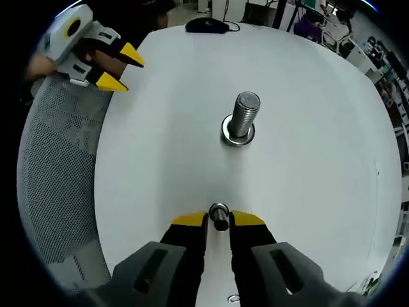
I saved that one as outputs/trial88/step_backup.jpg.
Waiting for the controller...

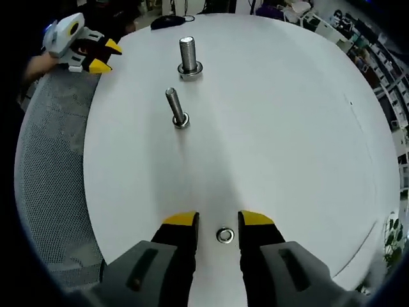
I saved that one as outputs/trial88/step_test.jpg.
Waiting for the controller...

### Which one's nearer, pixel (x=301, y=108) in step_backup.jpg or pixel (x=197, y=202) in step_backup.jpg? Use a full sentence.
Of pixel (x=301, y=108) in step_backup.jpg and pixel (x=197, y=202) in step_backup.jpg, the lower depth value goes to pixel (x=197, y=202) in step_backup.jpg.

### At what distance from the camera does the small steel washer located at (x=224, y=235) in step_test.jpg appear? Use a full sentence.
Measured from the camera, the small steel washer located at (x=224, y=235) in step_test.jpg is 13.0 centimetres away.

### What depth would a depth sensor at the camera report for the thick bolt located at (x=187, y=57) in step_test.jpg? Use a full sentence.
The camera is separated from the thick bolt located at (x=187, y=57) in step_test.jpg by 14.5 centimetres.

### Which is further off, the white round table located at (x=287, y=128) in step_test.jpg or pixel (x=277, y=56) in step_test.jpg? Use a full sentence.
Of the white round table located at (x=287, y=128) in step_test.jpg and pixel (x=277, y=56) in step_test.jpg, the one farther from the camera is pixel (x=277, y=56) in step_test.jpg.

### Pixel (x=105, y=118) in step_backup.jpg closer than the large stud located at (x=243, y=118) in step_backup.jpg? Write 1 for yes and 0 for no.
0

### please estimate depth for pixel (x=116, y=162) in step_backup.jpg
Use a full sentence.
Looking through the camera, pixel (x=116, y=162) in step_backup.jpg is about 15.3 centimetres away.

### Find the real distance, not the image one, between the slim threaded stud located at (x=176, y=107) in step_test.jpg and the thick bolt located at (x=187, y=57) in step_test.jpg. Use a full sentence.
In the real scene, the slim threaded stud located at (x=176, y=107) in step_test.jpg and the thick bolt located at (x=187, y=57) in step_test.jpg are separated by 8.5 centimetres, point to point.

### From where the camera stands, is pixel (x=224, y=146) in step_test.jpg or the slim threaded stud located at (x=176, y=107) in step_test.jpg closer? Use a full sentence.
Of pixel (x=224, y=146) in step_test.jpg and the slim threaded stud located at (x=176, y=107) in step_test.jpg, the one in front from the camera's view is the slim threaded stud located at (x=176, y=107) in step_test.jpg.

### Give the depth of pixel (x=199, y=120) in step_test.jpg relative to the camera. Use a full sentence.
Measured from the camera, pixel (x=199, y=120) in step_test.jpg is 16.6 centimetres away.

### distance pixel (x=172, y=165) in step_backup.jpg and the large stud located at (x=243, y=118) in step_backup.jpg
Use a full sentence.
A string stretched from pixel (x=172, y=165) in step_backup.jpg to the large stud located at (x=243, y=118) in step_backup.jpg would measure 9.4 centimetres.

